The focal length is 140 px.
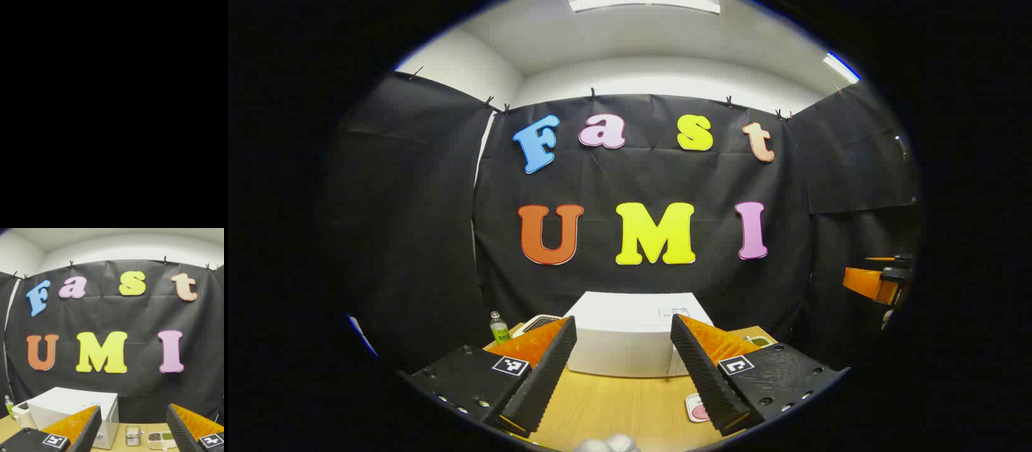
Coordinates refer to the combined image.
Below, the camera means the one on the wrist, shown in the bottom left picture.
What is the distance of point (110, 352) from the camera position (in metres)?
0.87

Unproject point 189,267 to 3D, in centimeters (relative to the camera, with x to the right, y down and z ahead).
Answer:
(59.4, -70.6, 80.4)

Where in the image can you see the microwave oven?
[74,411]

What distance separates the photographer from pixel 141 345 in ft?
2.72

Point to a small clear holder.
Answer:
(133, 435)

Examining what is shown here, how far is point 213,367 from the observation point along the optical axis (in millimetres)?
697

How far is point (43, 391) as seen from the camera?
2.866 feet

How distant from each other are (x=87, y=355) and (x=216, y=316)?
0.97 metres

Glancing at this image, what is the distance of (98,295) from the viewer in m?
0.93

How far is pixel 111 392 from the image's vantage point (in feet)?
2.74

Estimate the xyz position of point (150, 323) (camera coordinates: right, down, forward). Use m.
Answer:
(0.244, -0.125, 0.836)

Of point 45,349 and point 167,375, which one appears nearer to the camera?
point 167,375

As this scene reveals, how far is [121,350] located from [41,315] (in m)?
0.69

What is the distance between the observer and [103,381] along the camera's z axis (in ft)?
2.81

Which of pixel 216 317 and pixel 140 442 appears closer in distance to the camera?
pixel 140 442

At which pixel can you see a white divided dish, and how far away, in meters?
(159,441), 0.440 meters

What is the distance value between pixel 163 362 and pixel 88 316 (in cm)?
61.9

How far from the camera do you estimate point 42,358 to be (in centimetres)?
88.9

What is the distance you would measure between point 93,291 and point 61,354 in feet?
1.88

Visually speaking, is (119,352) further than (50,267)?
No
